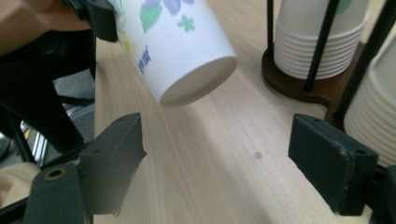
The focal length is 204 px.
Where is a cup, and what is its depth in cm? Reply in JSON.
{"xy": [175, 51], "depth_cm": 9.7}
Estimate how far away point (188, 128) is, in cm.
21.0
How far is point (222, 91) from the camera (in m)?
0.23
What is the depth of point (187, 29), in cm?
9.7
